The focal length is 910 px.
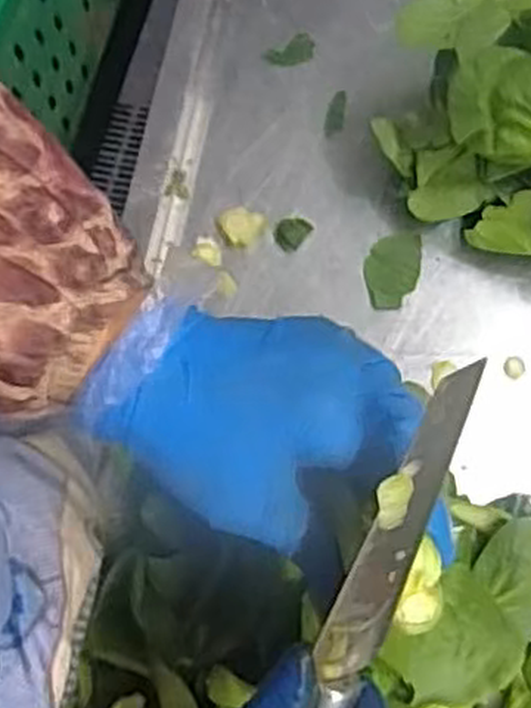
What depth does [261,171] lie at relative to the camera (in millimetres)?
512

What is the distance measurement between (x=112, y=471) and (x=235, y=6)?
284 millimetres

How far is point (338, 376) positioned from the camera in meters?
0.305

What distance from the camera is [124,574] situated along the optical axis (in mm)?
418

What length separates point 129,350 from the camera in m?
0.306

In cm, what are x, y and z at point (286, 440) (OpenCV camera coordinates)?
(0.8, 2.7, 30.3)

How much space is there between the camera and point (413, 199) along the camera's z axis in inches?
18.96

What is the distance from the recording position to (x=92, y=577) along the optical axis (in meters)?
0.401

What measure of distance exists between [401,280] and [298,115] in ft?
0.385

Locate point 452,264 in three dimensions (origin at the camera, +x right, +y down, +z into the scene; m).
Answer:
(0.104, -0.050, 0.493)

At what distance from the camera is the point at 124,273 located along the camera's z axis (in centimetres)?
32.9

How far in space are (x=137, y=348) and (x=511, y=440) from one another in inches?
9.59

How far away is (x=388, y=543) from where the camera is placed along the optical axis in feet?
0.920

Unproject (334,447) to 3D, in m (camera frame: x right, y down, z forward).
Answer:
(0.023, 0.030, 0.300)

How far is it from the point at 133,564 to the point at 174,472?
0.119 metres

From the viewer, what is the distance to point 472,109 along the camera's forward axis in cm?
41.8

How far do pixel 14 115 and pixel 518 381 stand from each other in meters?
0.288

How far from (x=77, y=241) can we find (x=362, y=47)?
27.8 centimetres
